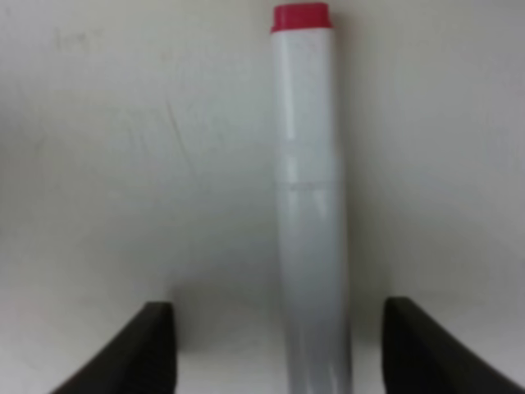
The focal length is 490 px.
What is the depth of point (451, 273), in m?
0.131
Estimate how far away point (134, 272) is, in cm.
12.8
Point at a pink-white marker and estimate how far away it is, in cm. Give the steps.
Location: (310, 198)
Edge pixels: (276, 200), (343, 197)
Span in pixels = sqrt((343 - 276)^2 + (200 - 197)^2) = 67 px
Physical span ≈ 1.6 cm
Distance from the camera = focal length * physical span / span in pixels = 490 * 1.6 / 67 = 11.7 cm
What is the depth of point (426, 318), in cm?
11.2
